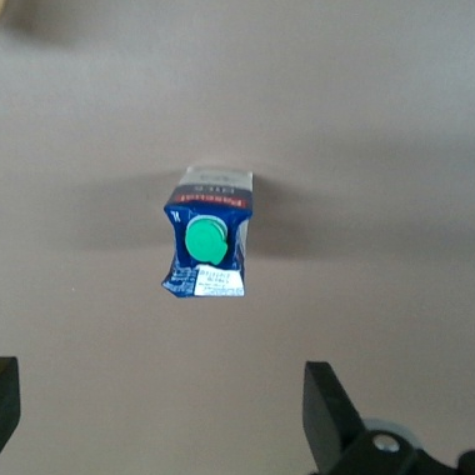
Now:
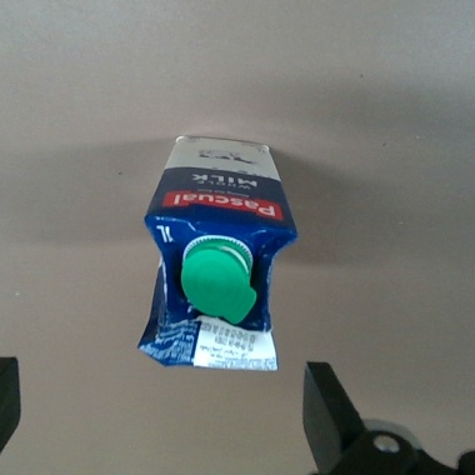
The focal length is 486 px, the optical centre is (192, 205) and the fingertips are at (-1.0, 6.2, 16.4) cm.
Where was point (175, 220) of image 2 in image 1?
[181, 208]
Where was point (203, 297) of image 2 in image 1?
[198, 250]
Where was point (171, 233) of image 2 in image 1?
[179, 215]
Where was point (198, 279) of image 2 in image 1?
[194, 240]
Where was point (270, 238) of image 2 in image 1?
[237, 216]
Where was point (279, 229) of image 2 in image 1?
[242, 211]
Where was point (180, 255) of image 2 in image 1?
[185, 228]
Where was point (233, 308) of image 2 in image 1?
[214, 255]
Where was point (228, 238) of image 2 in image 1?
[212, 217]
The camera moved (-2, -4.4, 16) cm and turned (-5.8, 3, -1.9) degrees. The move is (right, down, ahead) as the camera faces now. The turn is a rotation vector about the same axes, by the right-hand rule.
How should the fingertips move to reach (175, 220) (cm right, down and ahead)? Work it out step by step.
Match in image 1: (181, 208)
Lens distortion: small
With the camera's turn undone = (181, 208) rotated by (5.8, -3, 1.9) degrees = (156, 158)
Disparity in y = 158 - 220 = -62 px
Pixels from centre = 158 - 205 = -47 px
Depth = (focal length · move down - pixels from centre · move ahead) / disparity = (486 · (-4.4) - (-47) · 16) / (-62) = (-2138.4 - (-752)) / (-62) = -1386.4 / (-62) = 22.4 cm
Right of the camera = (x - centre x) · depth / focal length = (175 - 192) · 22.4 / 486 = -0.8 cm
Down from the camera = (y - centre y) · depth / focal length = (220 - 205) · 22.4 / 486 = 0.7 cm
From the fingertips = (right, down, depth) - fingertips = (-0.8, 0.7, 22.4) - (-1.0, 6.2, 16.4) = (0.2, -5.5, 6.0) cm
If I closed now, would that point be between the fingertips? no
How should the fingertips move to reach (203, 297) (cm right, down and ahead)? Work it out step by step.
Match in image 1: (198, 250)
Lens distortion: small
With the camera's turn undone = (198, 250) rotated by (5.8, -3, 1.9) degrees = (172, 200)
Disparity in y = 200 - 297 = -97 px
Pixels from centre = 200 - 205 = -5 px
Depth = (focal length · move down - pixels from centre · move ahead) / disparity = (486 · (-4.4) - (-5) · 16) / (-97) = (-2138.4 - (-80)) / (-97) = -2058.4 / (-97) = 21.2 cm
Right of the camera = (x - centre x) · depth / focal length = (203 - 192) · 21.2 / 486 = 0.5 cm
Down from the camera = (y - centre y) · depth / focal length = (297 - 205) · 21.2 / 486 = 4.0 cm
From the fingertips = (right, down, depth) - fingertips = (0.5, 4.0, 21.2) - (-1.0, 6.2, 16.4) = (1.5, -2.2, 4.8) cm
If I closed now, would that point be between the fingertips? no
